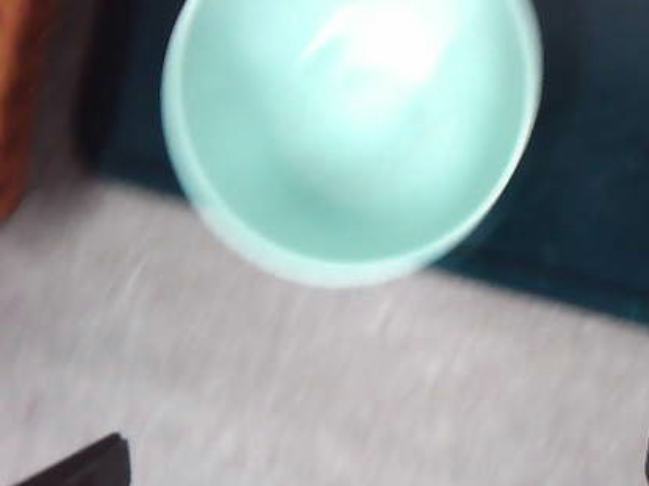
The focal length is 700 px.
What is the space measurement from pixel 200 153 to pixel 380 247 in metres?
0.069

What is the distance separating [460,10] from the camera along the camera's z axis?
247mm

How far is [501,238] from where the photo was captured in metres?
0.271

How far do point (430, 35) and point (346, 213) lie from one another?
73 mm

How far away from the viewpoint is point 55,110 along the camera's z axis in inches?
12.59

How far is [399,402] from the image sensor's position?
0.281 meters

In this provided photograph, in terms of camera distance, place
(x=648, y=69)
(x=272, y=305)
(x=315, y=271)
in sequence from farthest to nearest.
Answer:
(x=272, y=305)
(x=648, y=69)
(x=315, y=271)

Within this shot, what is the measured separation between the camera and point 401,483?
280mm

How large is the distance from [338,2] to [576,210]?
0.118 metres

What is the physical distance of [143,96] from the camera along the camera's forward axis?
308 millimetres

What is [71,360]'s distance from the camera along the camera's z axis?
315 millimetres

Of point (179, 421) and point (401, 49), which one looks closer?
point (401, 49)

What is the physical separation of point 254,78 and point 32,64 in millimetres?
94

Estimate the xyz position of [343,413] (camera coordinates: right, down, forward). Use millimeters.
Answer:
(8, 70, 286)

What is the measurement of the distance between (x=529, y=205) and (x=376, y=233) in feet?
0.213

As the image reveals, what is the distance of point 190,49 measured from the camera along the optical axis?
0.245 metres

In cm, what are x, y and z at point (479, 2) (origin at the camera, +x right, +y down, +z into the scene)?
(5.1, -7.9, 23.5)

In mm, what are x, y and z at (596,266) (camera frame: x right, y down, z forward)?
(104, 9, 261)

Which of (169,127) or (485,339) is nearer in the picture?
(485,339)

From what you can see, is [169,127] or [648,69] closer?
[648,69]

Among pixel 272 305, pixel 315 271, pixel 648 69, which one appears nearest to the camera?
pixel 315 271

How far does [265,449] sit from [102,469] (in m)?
0.186

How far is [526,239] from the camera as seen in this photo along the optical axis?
269 millimetres
